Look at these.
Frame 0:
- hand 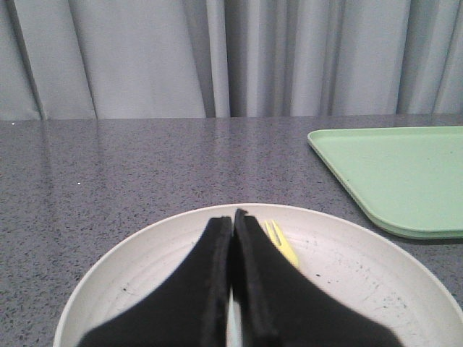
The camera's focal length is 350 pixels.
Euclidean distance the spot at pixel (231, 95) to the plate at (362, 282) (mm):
480
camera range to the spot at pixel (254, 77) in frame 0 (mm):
627
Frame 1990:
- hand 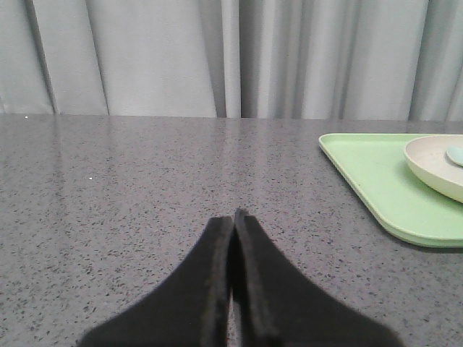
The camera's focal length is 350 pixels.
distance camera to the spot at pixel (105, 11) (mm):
582
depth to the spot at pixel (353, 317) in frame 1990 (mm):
64
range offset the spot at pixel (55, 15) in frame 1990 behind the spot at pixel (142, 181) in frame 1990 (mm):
187
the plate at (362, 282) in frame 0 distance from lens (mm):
229
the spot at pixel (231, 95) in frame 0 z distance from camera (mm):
659
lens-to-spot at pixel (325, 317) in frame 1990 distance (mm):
63
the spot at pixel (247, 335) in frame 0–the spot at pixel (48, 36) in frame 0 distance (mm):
623
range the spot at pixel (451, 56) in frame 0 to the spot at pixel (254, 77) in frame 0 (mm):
347
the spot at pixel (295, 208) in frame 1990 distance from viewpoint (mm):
331
